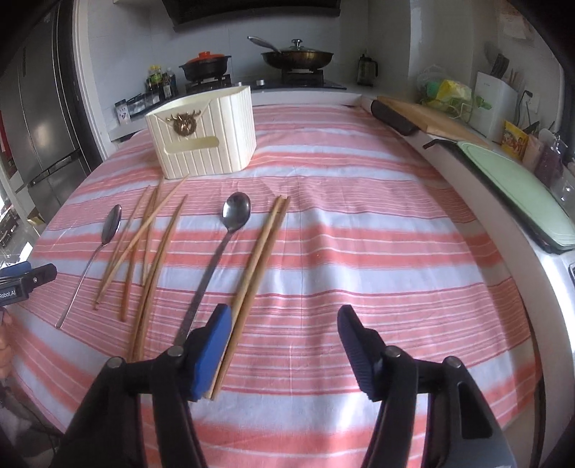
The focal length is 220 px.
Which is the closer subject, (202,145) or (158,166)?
(202,145)

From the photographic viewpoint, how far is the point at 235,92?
0.316 metres

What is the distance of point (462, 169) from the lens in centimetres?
23.4

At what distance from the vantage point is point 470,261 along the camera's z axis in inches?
7.31

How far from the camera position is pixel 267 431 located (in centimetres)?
10.6

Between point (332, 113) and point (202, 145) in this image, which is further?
point (332, 113)

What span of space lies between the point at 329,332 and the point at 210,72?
105.7 cm

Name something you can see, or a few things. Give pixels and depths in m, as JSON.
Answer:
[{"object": "slim steel spoon", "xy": [219, 255], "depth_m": 0.213}, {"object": "cream ribbed plastic holder", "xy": [205, 136], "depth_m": 0.274}]

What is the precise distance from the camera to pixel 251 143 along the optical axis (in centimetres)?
33.4

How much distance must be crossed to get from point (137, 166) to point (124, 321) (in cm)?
37.3

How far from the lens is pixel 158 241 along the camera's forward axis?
230 mm

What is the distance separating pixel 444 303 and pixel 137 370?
0.750 ft

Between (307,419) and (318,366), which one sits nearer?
(307,419)

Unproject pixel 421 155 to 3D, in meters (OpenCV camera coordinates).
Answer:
(0.284, -0.191, 0.360)

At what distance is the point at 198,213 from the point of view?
26.0cm

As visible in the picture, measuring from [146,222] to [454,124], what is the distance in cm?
67.7

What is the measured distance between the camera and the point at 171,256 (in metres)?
0.214

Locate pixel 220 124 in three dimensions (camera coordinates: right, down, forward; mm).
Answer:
(-87, -170, 260)
